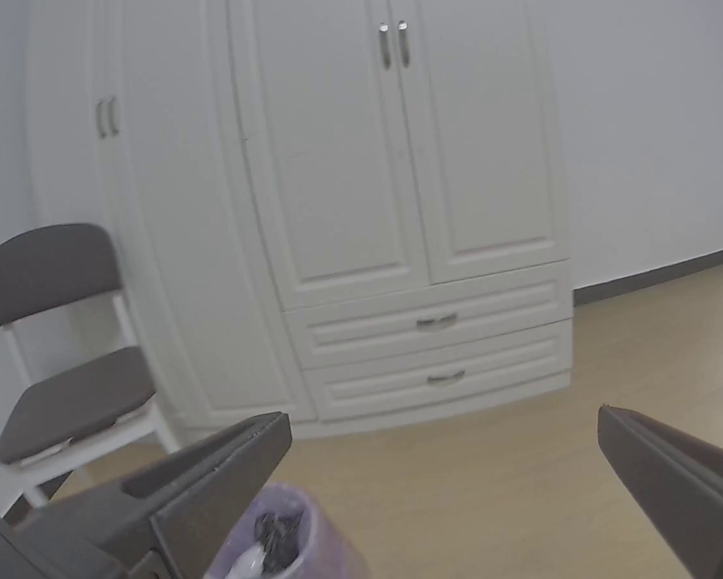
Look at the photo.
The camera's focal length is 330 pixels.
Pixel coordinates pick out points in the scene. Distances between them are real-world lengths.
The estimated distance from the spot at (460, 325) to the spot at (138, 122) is 1025 millimetres.
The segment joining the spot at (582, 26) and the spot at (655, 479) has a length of 1728 millimetres.
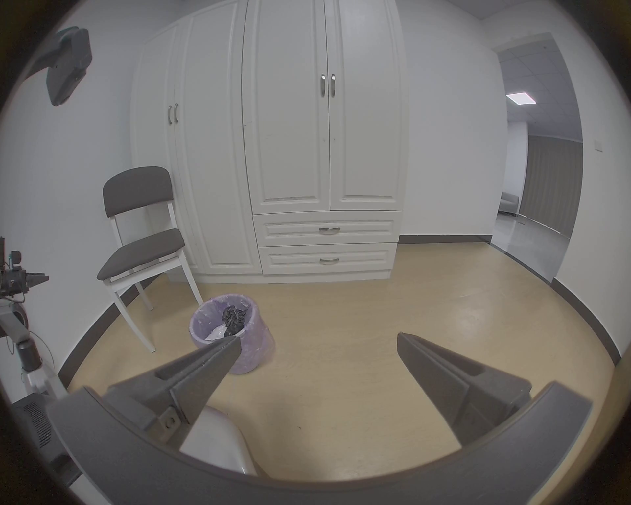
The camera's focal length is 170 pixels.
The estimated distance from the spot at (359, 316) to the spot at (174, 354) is 897 millimetres.
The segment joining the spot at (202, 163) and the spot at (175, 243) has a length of 442 millimetres.
